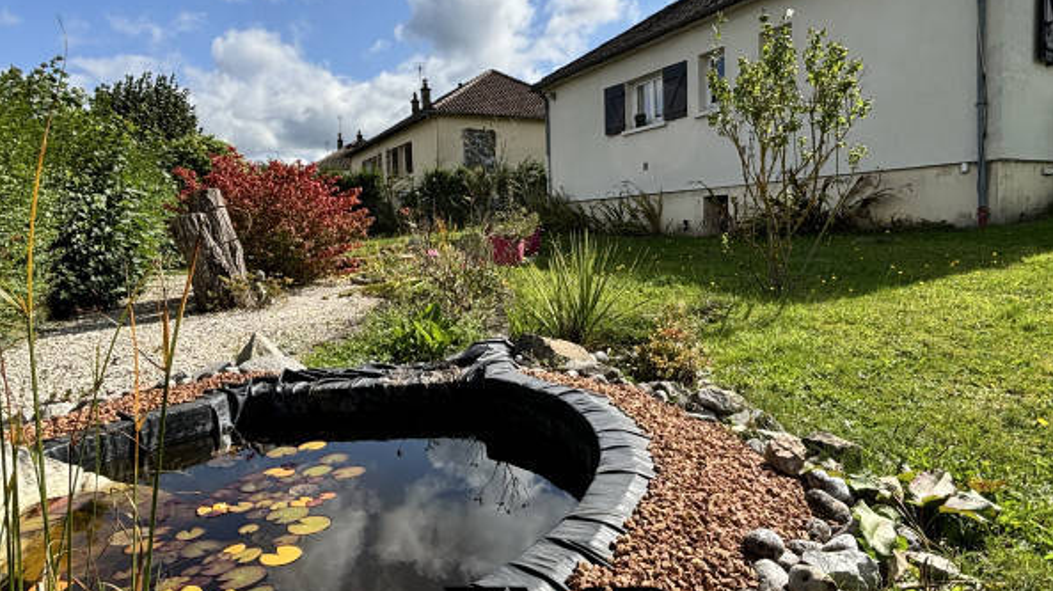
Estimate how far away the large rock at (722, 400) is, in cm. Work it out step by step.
Opposite edges: (693, 392), (745, 411)
Physical size: about 25.8 cm
Apparent size = sqrt((745 - 693)^2 + (411 - 392)^2) = 55 px
Focal length: about 630 px
Depth = focal length * physical size / apparent size = 630 * 25.8 / 55 = 295.5 cm
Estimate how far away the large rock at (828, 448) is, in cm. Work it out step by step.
Opposite edges: (802, 438), (861, 458)
Physical size: about 24.4 cm
Apparent size = sqrt((861 - 802)^2 + (458 - 438)^2) = 62 px
Depth = focal length * physical size / apparent size = 630 * 24.4 / 62 = 247.9 cm
